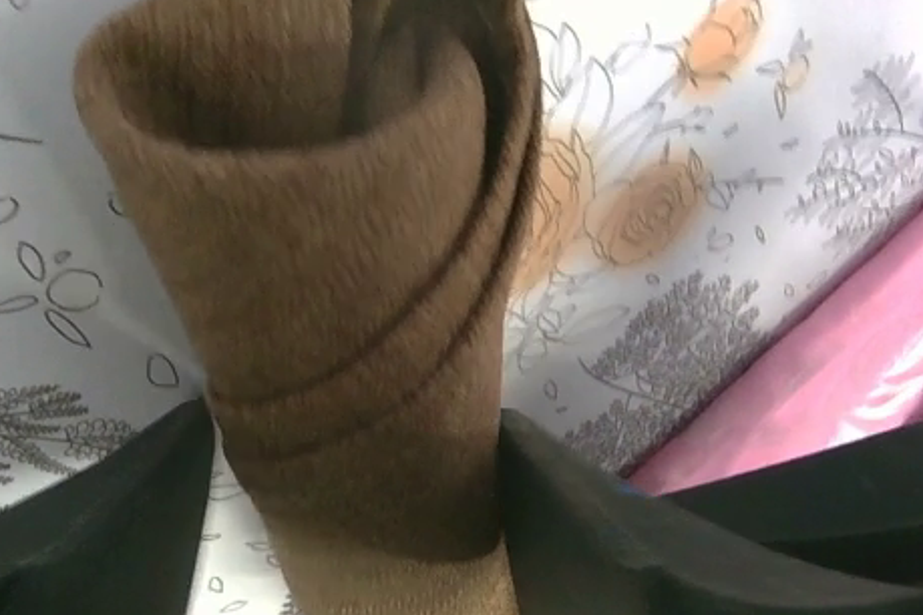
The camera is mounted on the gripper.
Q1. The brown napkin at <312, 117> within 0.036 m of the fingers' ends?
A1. no

